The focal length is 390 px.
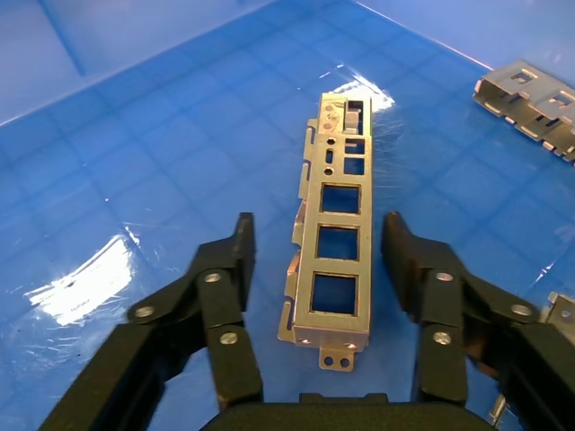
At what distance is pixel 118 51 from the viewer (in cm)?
25.8

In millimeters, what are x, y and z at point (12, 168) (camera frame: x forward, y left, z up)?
(223, 156, 27)

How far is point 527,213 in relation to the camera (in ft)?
0.587

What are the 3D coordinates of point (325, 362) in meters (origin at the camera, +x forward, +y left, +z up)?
(0.145, -0.014, -0.055)

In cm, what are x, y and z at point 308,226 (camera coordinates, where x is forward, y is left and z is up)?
(15.1, -0.8, -0.4)

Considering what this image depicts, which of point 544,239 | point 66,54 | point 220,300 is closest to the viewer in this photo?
point 220,300

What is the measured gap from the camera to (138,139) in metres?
0.228

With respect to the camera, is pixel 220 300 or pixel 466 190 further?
pixel 466 190

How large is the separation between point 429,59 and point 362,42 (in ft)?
0.151

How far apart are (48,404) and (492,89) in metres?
0.257

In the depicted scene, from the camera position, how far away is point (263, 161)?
0.692ft

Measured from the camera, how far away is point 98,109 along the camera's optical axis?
245 millimetres

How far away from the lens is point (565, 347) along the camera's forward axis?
89 mm

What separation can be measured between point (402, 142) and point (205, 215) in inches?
4.36

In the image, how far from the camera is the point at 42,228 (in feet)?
0.647

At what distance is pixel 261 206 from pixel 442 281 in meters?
0.101

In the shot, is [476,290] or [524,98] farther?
[524,98]

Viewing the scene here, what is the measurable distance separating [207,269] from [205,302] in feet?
0.058

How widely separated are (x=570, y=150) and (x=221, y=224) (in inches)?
6.99

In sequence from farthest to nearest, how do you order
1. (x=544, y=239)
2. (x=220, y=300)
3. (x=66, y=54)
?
1. (x=66, y=54)
2. (x=544, y=239)
3. (x=220, y=300)

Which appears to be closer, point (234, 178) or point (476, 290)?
point (476, 290)

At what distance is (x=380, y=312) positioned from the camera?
6.26 inches

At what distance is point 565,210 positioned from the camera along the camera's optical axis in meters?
0.178
